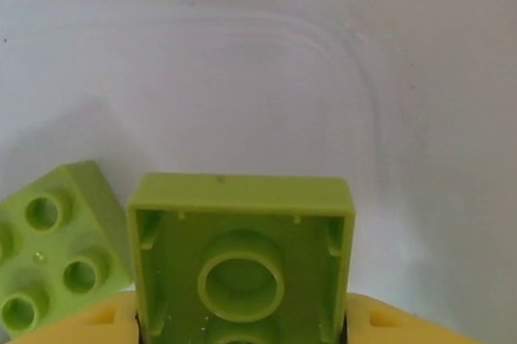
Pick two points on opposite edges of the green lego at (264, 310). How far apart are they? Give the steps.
Real span ≈ 3.0 cm
Edges: (139, 310), (343, 310)
Span in pixels = 343 - 139 = 204 px
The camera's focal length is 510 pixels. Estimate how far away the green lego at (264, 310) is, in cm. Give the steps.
Depth = focal length × real span / span in pixels = 510 × 3.0 / 204 = 7.5 cm
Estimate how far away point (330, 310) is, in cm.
7.7
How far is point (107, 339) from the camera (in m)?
0.073
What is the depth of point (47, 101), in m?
0.133
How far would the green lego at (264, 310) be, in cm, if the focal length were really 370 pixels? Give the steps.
Depth = focal length × real span / span in pixels = 370 × 3.0 / 204 = 5.4 cm
